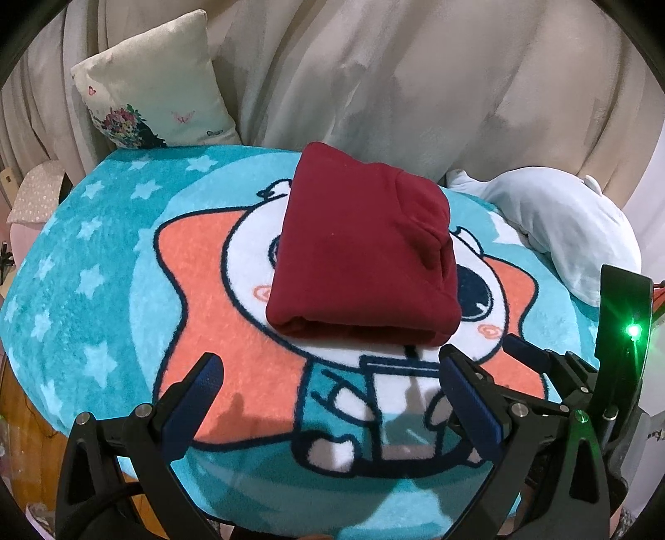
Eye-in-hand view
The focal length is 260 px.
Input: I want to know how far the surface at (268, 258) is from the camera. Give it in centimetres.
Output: 27.6 cm
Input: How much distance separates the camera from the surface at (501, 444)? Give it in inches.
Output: 2.1 in
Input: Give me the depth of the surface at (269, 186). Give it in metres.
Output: 0.347 m
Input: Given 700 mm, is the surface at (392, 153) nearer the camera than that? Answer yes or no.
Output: yes
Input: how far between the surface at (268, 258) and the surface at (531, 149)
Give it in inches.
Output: 20.5 in
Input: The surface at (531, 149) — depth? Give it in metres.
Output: 0.335 m
